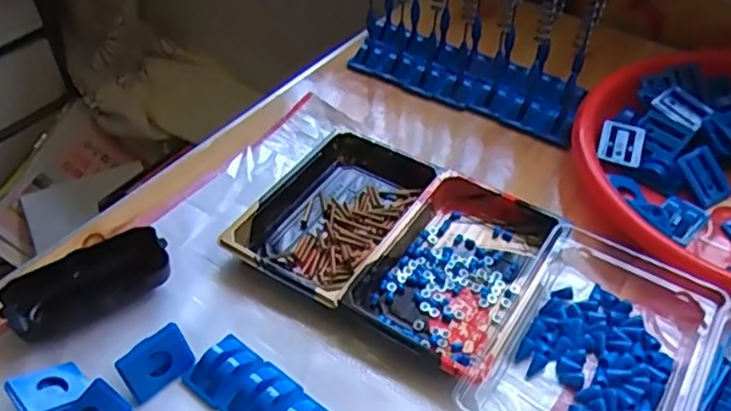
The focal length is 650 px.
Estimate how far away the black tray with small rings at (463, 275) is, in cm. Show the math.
Edges: (497, 191), (403, 343)
True span ≈ 12.8 cm
Apparent span = sqrt((497 - 403)^2 + (343 - 191)^2) = 179 px
Depth = focal length * true span / apparent span = 650 * 12.8 / 179 = 46.5 cm
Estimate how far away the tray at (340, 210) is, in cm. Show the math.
Edges: (389, 148), (272, 277)
True span ≈ 13.7 cm
Apparent span = sqrt((389 - 272)^2 + (277 - 148)^2) = 174 px
Depth = focal length * true span / apparent span = 650 * 13.7 / 174 = 51.2 cm
